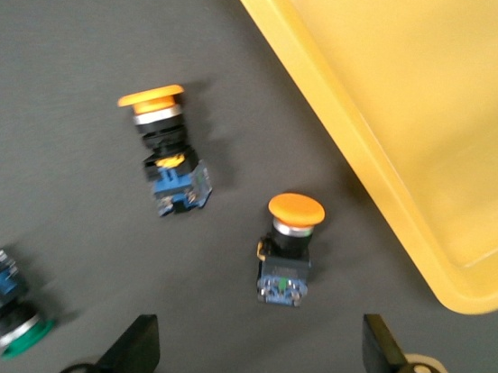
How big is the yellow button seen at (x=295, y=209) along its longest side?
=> around 3.8 centimetres
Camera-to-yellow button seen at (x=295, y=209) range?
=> around 23.7 centimetres
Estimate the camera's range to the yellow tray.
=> around 23.0 centimetres
